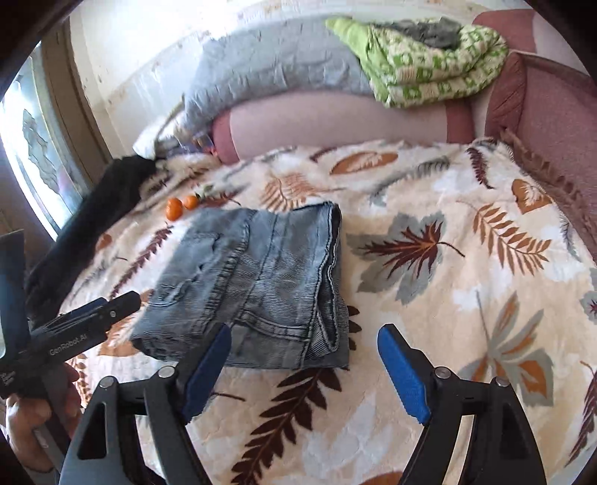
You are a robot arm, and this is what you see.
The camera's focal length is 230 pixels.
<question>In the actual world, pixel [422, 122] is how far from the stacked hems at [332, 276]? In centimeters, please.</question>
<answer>52.8 cm</answer>
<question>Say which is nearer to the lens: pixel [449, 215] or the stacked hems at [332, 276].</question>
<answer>The stacked hems at [332, 276]</answer>
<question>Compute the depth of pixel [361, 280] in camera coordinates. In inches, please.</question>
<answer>9.2 in</answer>
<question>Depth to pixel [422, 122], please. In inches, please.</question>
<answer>17.7 in</answer>
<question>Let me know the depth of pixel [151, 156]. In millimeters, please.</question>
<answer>638 mm</answer>
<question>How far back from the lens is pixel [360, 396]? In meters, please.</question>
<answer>0.156 m</answer>
